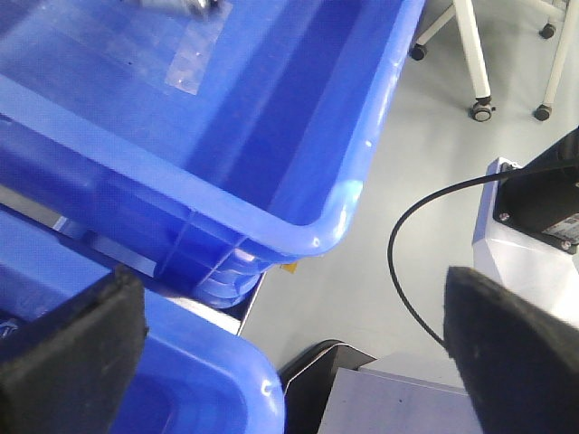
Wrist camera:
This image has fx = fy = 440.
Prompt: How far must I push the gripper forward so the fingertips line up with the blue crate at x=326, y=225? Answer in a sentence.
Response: Counting only the direction the gripper points, the blue crate at x=326, y=225 is ahead of the jaw tips by 4 inches.

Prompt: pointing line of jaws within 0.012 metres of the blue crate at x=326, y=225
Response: No

